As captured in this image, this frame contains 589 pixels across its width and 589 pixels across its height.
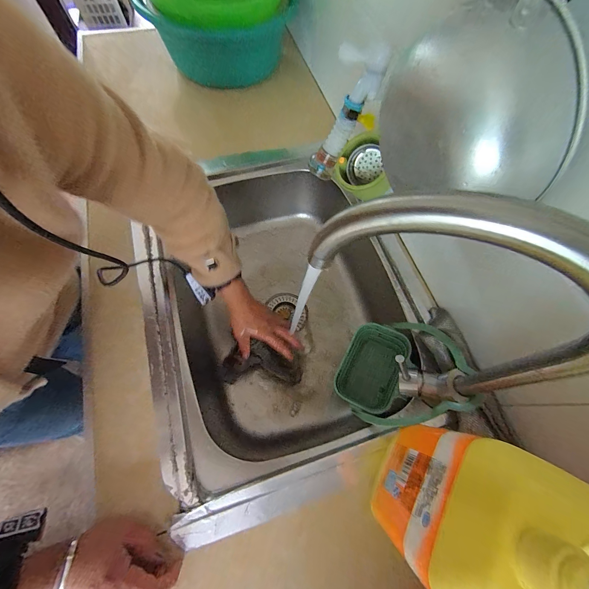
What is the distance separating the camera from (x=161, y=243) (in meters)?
0.52

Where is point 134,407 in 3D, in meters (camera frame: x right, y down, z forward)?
(-0.234, 0.165, 0.392)

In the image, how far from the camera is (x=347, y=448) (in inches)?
15.13

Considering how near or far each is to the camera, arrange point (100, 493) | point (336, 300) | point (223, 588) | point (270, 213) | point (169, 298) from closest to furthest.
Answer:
point (223, 588) < point (100, 493) < point (169, 298) < point (336, 300) < point (270, 213)

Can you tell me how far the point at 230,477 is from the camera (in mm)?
386

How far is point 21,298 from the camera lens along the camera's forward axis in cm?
19.0

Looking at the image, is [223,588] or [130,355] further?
[130,355]

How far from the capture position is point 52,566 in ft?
0.95

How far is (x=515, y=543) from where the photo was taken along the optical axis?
160mm

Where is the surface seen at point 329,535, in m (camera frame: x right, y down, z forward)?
(0.046, 0.316, 0.347)

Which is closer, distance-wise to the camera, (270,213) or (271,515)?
(271,515)

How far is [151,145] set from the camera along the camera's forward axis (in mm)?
292

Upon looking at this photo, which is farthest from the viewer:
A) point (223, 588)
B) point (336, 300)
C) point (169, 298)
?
point (336, 300)

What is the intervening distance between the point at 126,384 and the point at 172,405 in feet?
0.26

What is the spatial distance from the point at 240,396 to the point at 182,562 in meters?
0.27

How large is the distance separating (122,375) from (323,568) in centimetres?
37.9

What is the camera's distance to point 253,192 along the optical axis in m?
0.69

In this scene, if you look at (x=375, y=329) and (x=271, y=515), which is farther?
(x=375, y=329)

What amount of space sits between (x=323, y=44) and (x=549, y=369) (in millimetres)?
1006

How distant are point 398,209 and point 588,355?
0.16 meters

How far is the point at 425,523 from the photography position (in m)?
0.22

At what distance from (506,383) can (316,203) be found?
55.4cm

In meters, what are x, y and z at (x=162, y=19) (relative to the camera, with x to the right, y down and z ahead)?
(-0.273, -0.571, 0.559)
